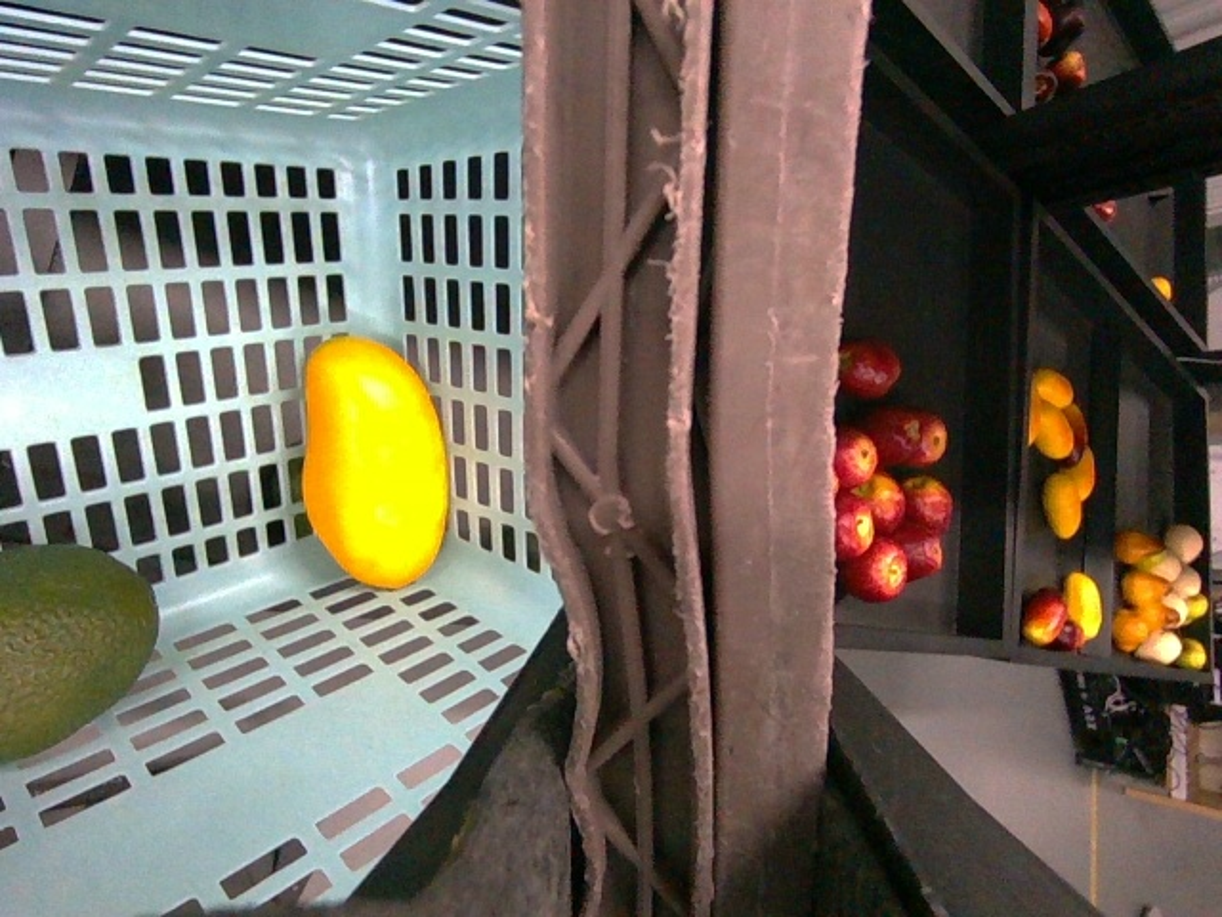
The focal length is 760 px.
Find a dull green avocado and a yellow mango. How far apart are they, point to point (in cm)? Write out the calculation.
Dull green avocado: pixel (58, 652), depth ≈ 22.9 cm
Yellow mango: pixel (377, 461), depth ≈ 31.2 cm
Difference across the image ≈ 9.3 cm
Depth difference = 31.2 - 22.9 = 8.3 cm
Straight-line distance = √(difference across the image² + depth difference²) = √(9.3² + 8.3²) = 12.5 cm
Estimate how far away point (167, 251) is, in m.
0.285
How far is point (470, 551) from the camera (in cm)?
34.4
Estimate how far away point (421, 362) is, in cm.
33.7
